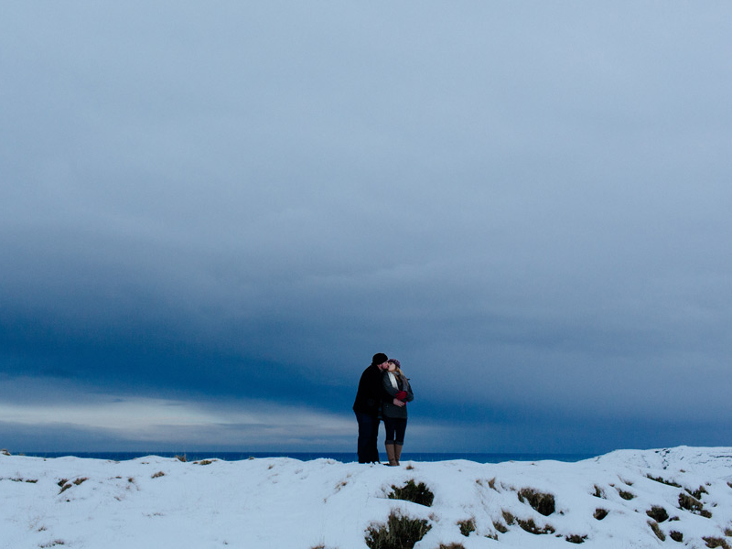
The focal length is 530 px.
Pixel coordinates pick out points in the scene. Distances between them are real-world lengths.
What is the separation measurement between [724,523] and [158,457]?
20.6 m

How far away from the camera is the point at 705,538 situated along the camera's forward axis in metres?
13.3

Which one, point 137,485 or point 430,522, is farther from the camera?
point 137,485

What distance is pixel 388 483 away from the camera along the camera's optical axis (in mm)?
12523

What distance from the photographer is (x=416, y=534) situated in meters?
10.5

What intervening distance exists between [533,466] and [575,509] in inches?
203

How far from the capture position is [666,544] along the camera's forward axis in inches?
496

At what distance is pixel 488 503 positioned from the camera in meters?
12.5

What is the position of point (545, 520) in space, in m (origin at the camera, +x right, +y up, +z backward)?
(4.24, -5.83, -12.65)

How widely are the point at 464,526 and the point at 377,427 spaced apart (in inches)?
225

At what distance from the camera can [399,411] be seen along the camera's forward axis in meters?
15.0

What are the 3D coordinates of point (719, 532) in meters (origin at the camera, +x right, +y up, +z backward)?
(9.10, -6.67, -13.88)

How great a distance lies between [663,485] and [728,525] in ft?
6.88

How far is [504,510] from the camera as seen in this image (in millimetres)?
12558

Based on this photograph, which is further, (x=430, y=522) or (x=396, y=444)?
(x=396, y=444)

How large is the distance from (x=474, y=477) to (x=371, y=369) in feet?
14.3

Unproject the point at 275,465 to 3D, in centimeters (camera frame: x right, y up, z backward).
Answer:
(-318, -677, -1871)

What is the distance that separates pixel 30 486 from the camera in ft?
49.3

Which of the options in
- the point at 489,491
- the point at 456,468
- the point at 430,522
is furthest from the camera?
the point at 456,468

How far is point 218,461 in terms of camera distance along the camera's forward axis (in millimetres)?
20703

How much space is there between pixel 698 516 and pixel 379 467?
344 inches

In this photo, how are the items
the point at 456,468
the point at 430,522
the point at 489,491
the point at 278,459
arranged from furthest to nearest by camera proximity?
1. the point at 278,459
2. the point at 456,468
3. the point at 489,491
4. the point at 430,522

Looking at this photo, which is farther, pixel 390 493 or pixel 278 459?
pixel 278 459
